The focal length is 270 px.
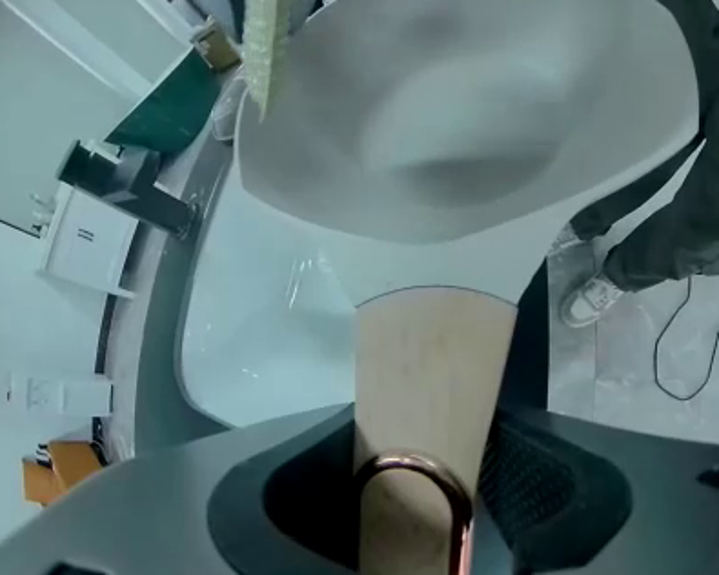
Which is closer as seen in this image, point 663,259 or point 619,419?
point 663,259

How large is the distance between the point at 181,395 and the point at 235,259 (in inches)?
7.15

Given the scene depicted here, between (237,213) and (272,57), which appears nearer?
(272,57)

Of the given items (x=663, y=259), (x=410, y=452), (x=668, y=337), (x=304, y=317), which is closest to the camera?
(x=410, y=452)

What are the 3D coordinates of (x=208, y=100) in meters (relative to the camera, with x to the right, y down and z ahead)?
(-1.600, -1.823, 2.345)

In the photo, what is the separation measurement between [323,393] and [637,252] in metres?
0.697

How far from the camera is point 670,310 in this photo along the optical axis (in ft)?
1.820

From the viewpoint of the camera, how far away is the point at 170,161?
7.909 ft

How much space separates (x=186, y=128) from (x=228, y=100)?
2619 millimetres

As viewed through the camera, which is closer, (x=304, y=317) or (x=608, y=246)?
(x=304, y=317)

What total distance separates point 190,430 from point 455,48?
1.509 ft

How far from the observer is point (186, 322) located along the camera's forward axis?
0.338m

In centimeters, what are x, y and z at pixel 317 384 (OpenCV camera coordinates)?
(-4.1, 9.2, 25.8)

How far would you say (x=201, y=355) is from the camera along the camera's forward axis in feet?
1.053

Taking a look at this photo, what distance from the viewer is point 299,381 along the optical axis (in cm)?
26.8

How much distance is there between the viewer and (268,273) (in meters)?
0.320

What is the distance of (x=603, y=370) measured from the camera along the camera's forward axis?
2.075 ft

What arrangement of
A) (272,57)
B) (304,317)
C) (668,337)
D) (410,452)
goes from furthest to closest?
(668,337) → (304,317) → (272,57) → (410,452)

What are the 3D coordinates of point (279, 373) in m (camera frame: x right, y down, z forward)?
(-0.083, 0.088, 0.279)

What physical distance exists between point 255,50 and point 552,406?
987 millimetres

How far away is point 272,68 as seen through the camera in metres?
0.097

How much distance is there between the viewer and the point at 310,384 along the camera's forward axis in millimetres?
262
